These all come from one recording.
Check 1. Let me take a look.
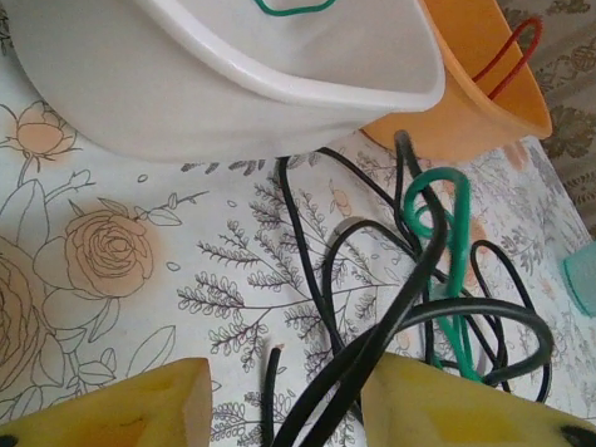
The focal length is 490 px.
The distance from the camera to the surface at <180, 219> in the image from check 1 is 6.2 inches.
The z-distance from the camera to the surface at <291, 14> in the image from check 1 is 9.3 inches.
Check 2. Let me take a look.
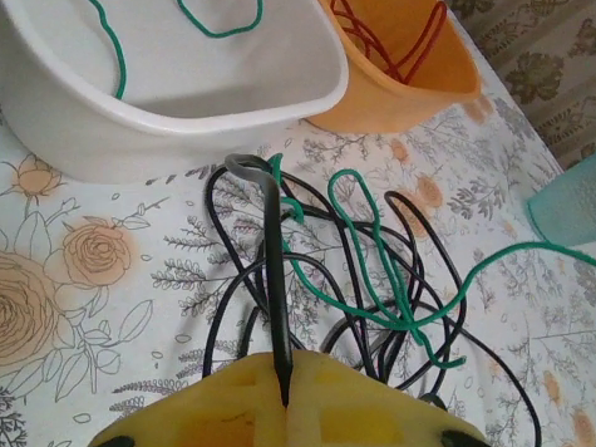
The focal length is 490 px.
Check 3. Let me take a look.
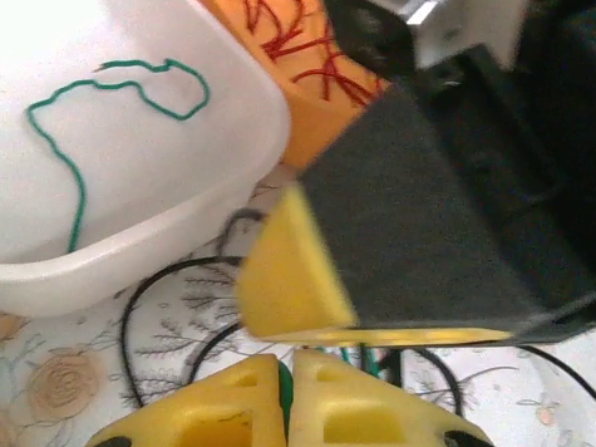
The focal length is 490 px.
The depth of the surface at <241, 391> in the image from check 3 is 3.0 inches.
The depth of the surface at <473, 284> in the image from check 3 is 3.5 inches.
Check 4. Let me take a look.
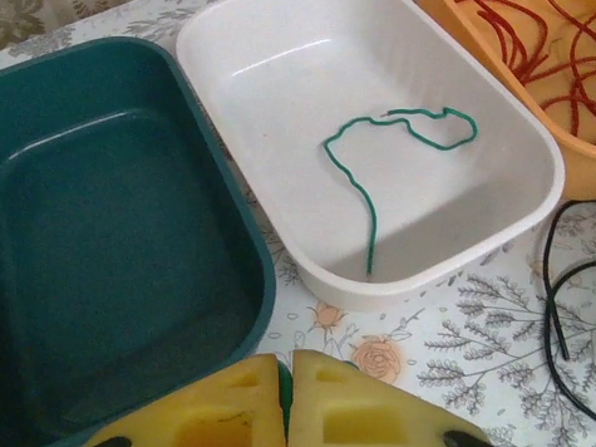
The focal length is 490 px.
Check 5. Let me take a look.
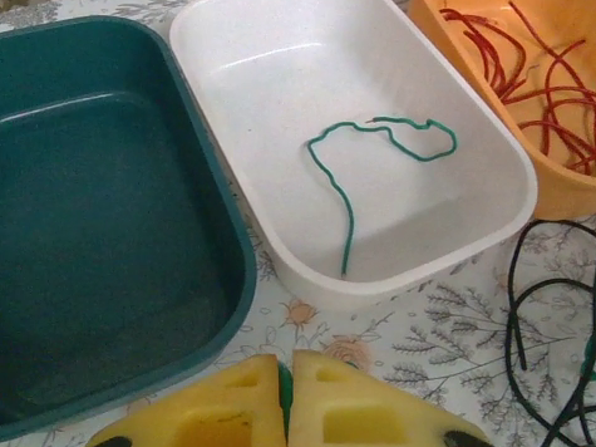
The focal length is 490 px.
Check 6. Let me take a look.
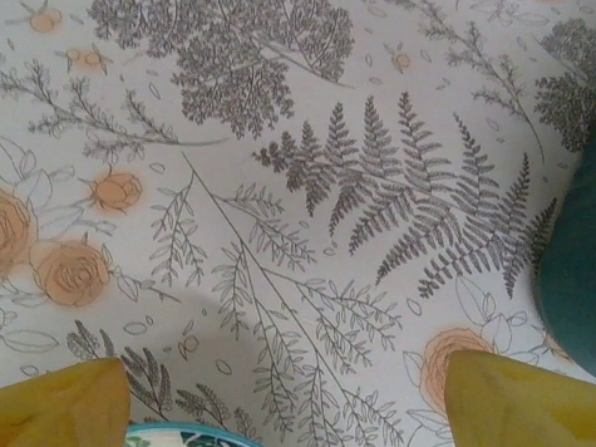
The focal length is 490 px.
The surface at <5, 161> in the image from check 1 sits 4.9 inches from the camera.
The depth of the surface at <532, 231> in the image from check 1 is 16.5 inches.
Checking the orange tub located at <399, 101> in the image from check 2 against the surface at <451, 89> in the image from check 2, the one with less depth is the orange tub located at <399, 101> in the image from check 2.
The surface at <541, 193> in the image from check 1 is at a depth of 19.1 inches.
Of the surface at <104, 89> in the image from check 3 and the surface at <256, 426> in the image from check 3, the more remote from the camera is the surface at <104, 89> in the image from check 3.
